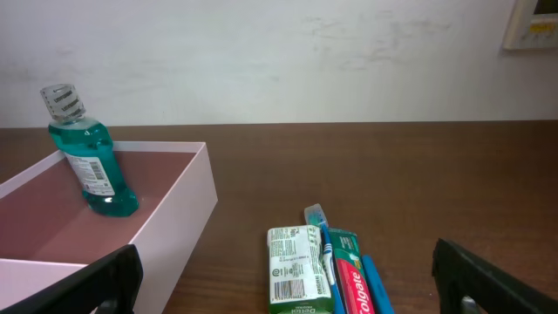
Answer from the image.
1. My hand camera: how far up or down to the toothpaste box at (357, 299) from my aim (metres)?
down by 0.141 metres
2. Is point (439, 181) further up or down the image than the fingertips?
up
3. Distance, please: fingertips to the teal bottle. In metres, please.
0.313 metres
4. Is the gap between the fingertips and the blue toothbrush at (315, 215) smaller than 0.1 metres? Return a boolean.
false
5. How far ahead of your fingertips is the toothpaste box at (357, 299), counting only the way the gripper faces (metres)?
0.097 metres
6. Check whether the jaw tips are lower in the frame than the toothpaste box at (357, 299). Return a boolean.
false
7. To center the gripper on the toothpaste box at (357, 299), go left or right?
right
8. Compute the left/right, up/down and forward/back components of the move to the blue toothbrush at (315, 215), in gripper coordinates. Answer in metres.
right by 0.046 metres, down by 0.138 metres and forward by 0.214 metres
